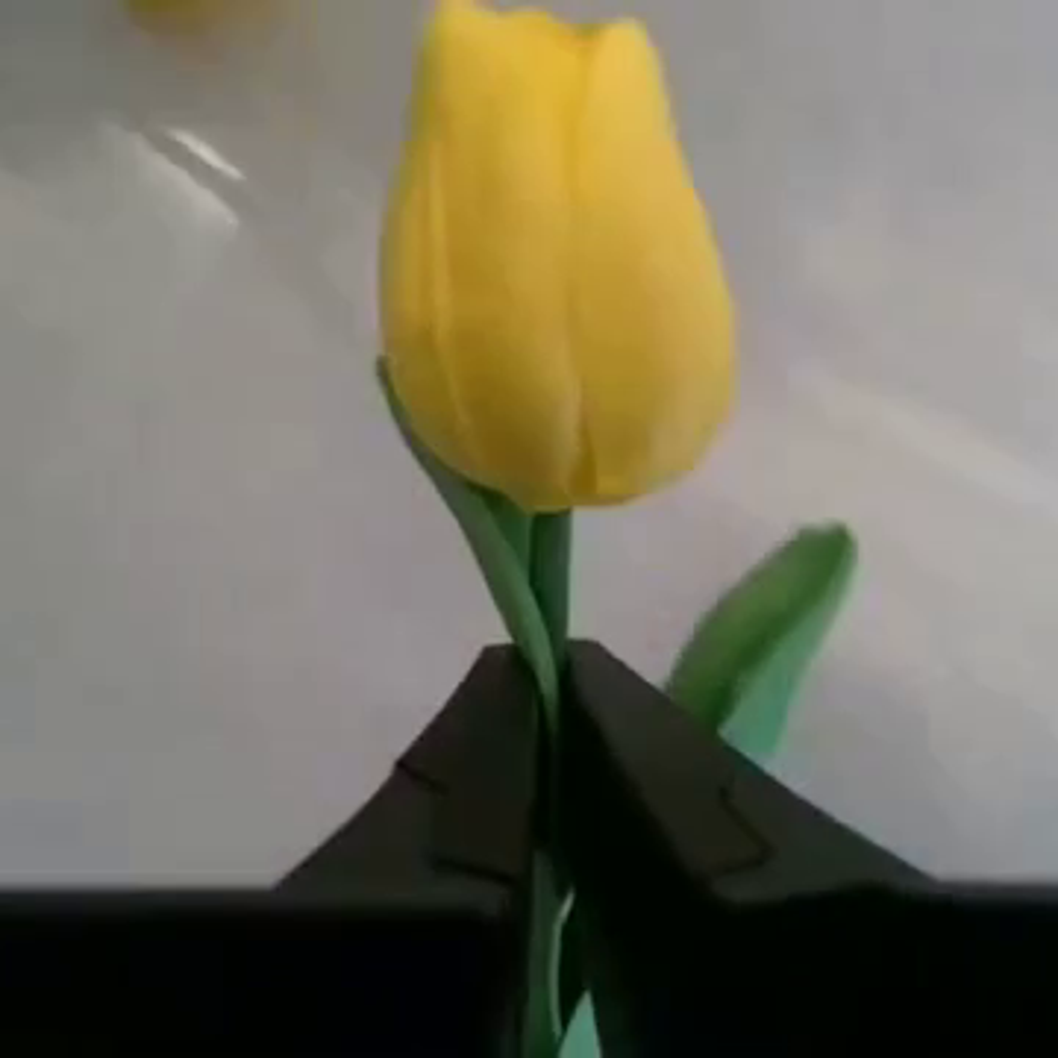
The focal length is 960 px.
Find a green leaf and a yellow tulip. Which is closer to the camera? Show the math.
Green leaf: at (747, 650), depth ≈ 18.2 cm
Yellow tulip: at (553, 274), depth ≈ 8.8 cm
Compare the depths: 8.8 < 18.2
Closer: yellow tulip
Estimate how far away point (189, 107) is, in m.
0.263
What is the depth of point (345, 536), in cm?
22.0
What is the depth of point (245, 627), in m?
0.226
